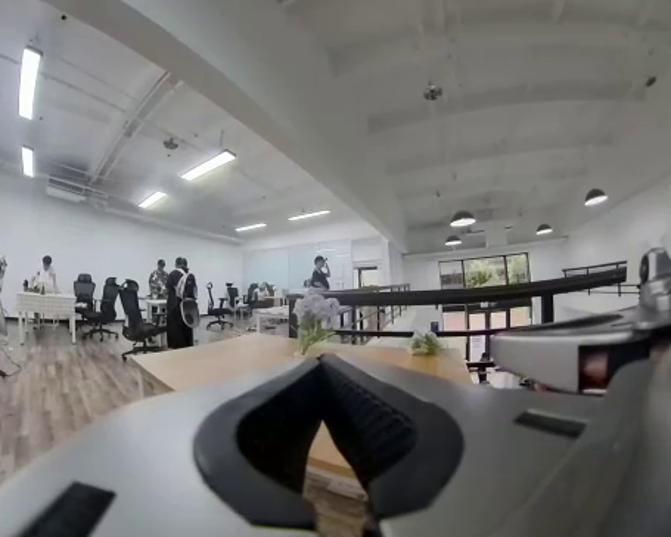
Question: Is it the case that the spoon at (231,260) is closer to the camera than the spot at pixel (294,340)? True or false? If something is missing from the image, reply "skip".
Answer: skip

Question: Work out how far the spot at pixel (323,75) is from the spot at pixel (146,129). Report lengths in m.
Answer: 2.74 m

